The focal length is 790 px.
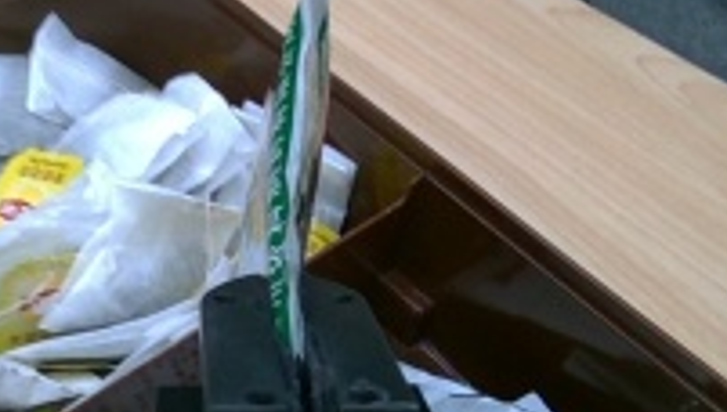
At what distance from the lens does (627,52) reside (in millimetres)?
352

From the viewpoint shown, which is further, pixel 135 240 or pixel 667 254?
pixel 667 254

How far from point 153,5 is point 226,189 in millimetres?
70

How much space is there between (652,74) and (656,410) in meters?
0.20

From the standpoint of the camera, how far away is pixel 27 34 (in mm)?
231

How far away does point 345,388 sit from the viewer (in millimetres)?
80

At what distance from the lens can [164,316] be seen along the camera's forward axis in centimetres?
16.9

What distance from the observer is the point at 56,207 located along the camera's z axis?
0.580 feet

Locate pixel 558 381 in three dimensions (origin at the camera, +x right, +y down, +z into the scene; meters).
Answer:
(0.046, 0.043, 0.198)

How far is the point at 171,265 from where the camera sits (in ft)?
0.62

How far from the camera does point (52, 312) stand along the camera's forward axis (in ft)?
0.57

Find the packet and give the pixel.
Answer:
[298,124]

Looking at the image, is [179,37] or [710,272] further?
[710,272]

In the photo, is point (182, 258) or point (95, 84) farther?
point (95, 84)

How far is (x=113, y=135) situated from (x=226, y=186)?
3.3 centimetres

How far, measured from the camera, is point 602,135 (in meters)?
0.32

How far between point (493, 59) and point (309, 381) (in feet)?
0.88

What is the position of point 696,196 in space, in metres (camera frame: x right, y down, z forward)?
(0.113, -0.002, 0.302)
